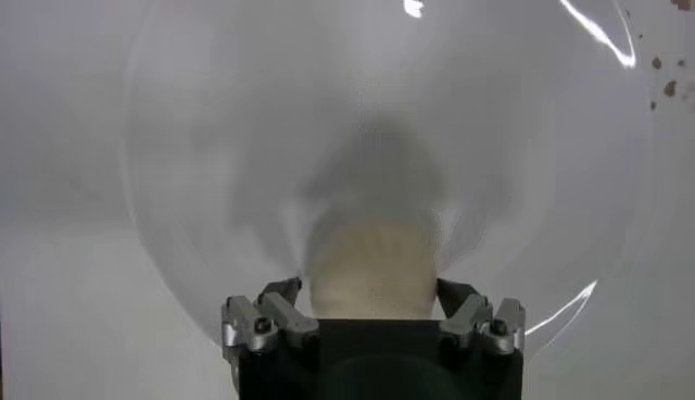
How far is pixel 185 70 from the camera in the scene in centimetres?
21.4

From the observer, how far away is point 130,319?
240 millimetres

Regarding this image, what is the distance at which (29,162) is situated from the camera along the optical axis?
9.03 inches

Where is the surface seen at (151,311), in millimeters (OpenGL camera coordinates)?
(-134, -72, -240)

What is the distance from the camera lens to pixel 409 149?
0.24 m

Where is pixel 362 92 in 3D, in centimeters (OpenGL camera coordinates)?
(0.7, 7.1, -23.1)

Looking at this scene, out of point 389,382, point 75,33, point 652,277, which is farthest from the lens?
point 652,277

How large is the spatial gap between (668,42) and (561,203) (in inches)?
5.01

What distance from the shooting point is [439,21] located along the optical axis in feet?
0.74

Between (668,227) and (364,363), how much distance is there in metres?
0.25

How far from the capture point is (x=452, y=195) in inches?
9.43

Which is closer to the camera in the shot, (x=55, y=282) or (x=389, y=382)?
(x=389, y=382)

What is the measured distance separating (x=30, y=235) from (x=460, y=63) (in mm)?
301

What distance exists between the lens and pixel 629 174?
9.29 inches

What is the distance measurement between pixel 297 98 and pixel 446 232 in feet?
0.43

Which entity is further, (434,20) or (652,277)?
(652,277)

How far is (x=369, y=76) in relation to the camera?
0.23m

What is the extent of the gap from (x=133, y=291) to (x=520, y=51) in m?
0.30

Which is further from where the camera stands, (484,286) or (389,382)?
(484,286)

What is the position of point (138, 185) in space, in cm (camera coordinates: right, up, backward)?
(-13.0, 1.1, -21.8)

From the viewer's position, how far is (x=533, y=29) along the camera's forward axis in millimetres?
227

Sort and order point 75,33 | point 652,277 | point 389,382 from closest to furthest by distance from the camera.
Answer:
point 389,382, point 75,33, point 652,277

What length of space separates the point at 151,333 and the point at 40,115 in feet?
0.52
